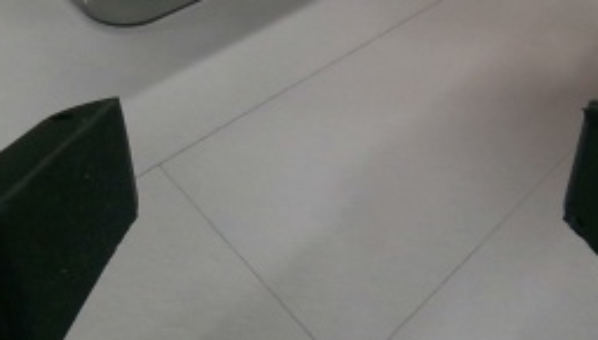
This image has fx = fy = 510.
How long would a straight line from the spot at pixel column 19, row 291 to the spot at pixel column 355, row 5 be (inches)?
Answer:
8.0 in.
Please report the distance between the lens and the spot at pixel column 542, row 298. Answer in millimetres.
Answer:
163 mm.
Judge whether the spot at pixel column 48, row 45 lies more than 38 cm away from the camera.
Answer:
No.
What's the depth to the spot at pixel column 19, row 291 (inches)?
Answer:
2.6 in.
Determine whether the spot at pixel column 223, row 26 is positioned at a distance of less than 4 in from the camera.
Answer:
No.
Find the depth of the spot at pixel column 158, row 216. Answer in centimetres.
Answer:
16.5 cm.
